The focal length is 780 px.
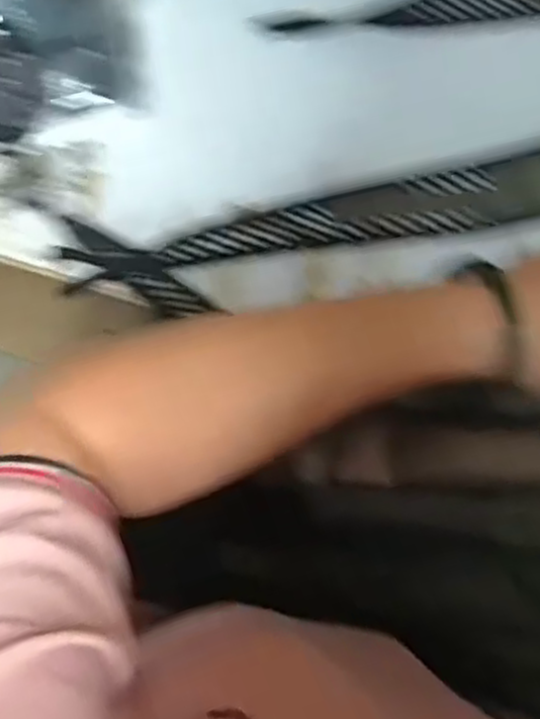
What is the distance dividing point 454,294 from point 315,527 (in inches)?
9.92

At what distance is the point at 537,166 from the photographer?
0.59 metres

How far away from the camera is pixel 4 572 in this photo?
0.26 m

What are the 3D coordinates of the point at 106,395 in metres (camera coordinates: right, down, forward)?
(-0.071, 0.014, 0.335)

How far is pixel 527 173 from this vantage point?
0.59 metres

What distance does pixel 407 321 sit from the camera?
36.2 cm

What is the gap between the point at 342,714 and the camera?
0.36m

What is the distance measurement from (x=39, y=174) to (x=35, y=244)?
6.0 cm

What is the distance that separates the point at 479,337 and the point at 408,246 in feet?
0.66

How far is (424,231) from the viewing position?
598 mm

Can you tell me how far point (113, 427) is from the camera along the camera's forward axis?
336mm

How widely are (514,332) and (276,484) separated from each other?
0.835 ft

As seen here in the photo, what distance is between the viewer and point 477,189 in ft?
1.94

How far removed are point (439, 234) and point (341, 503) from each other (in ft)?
0.69

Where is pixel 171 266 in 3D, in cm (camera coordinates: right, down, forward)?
(-7.4, -7.1, 57.2)

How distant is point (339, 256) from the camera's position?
1.836 feet

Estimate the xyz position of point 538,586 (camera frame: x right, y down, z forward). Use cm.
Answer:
(16.8, 13.9, 55.2)
